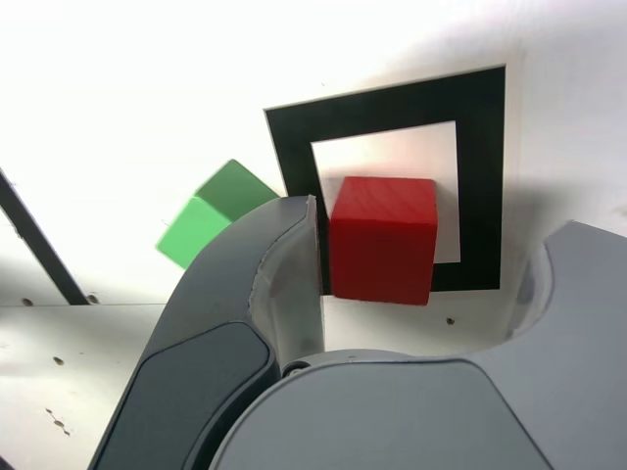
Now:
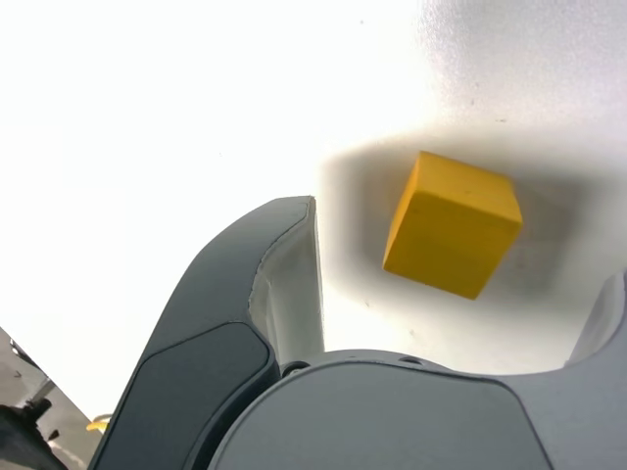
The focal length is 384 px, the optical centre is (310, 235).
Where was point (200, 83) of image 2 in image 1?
out of view
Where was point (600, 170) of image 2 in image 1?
out of view
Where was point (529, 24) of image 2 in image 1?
out of view
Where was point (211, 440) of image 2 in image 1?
on the gripper
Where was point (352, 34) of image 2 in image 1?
out of view
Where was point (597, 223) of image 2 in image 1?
out of view
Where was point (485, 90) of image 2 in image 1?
out of view
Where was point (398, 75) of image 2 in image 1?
out of view
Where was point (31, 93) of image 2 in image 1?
out of view
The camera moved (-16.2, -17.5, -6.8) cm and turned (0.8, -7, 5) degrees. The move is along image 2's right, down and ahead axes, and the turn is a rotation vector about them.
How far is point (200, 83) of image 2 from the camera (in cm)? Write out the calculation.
Match in image 1: out of view, so can't triangulate
Depth by eye ≈ 18.0 cm
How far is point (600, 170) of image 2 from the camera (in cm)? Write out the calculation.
Match in image 1: out of view, so can't triangulate
Depth by eye ≈ 15.4 cm
